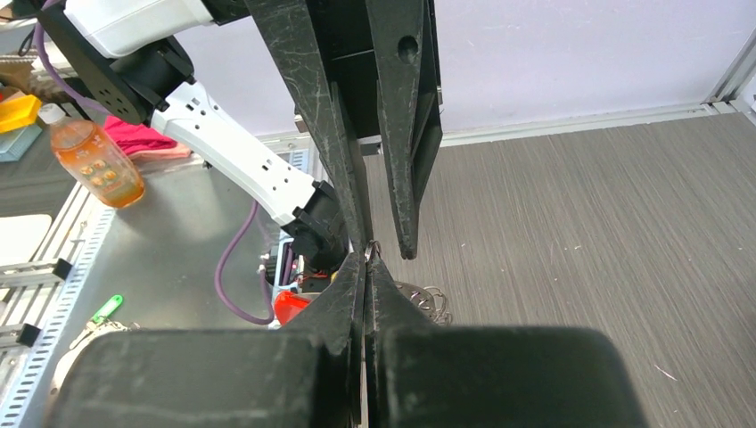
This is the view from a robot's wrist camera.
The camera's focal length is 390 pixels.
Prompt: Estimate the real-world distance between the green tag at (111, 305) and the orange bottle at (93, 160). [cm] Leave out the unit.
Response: 24.4

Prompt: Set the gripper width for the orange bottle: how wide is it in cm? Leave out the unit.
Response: 8.5

